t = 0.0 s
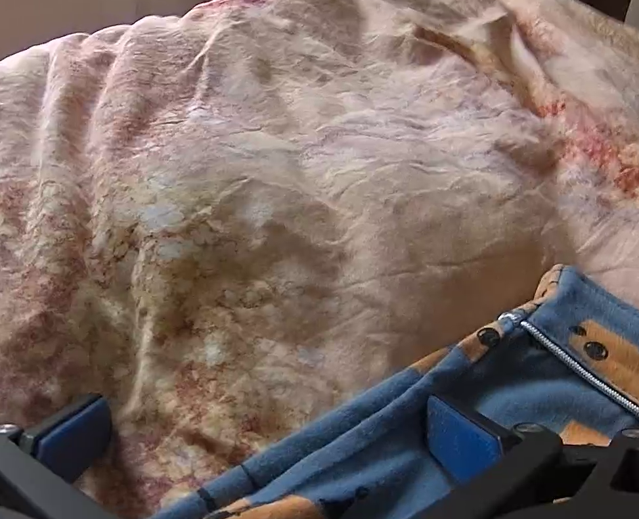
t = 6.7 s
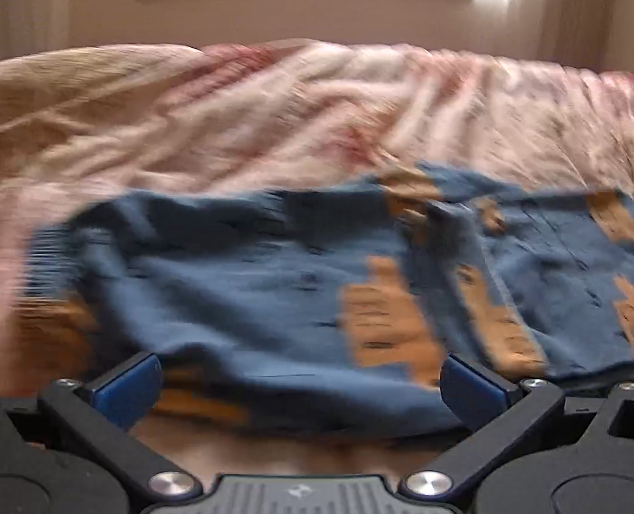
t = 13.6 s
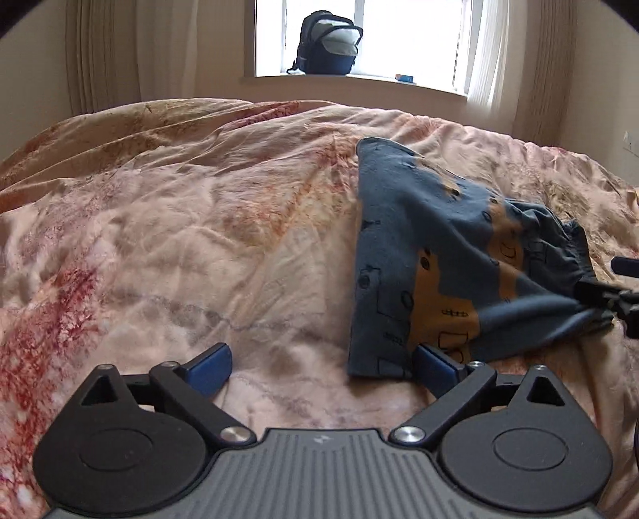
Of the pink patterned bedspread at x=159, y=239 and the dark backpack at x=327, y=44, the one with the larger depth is the dark backpack.
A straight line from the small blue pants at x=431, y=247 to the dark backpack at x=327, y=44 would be 171.8 centimeters long.
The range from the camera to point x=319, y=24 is 124.3 centimeters.
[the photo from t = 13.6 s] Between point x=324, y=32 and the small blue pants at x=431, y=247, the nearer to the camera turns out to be the small blue pants at x=431, y=247.
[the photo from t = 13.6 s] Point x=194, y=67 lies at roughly 130.0 centimeters from the camera.
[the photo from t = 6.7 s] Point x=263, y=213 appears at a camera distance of 25.8 centimeters.
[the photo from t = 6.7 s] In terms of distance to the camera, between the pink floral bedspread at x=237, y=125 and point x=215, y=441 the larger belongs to the pink floral bedspread at x=237, y=125.
